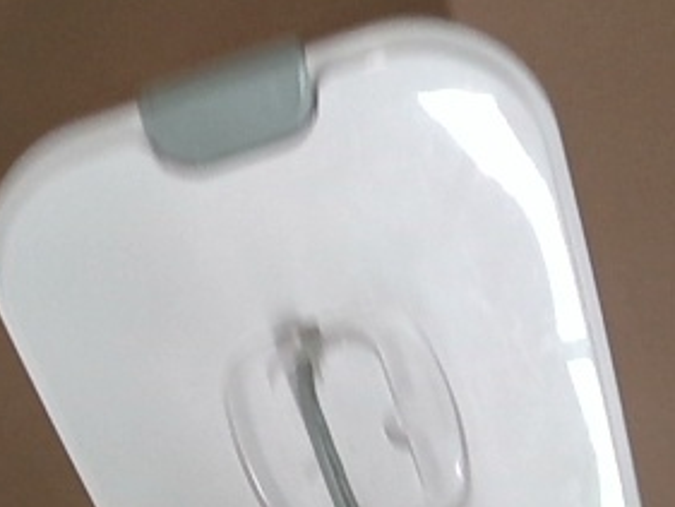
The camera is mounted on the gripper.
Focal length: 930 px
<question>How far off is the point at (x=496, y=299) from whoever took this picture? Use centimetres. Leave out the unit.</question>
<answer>38.8</answer>
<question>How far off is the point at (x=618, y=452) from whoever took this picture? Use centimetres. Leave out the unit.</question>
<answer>42.3</answer>
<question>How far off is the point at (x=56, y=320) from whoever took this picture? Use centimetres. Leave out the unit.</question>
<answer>37.6</answer>
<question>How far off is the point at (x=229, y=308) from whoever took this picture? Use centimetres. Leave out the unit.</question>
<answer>38.0</answer>
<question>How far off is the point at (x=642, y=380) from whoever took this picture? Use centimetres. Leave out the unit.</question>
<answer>58.1</answer>
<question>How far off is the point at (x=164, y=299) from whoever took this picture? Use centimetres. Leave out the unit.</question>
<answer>37.5</answer>
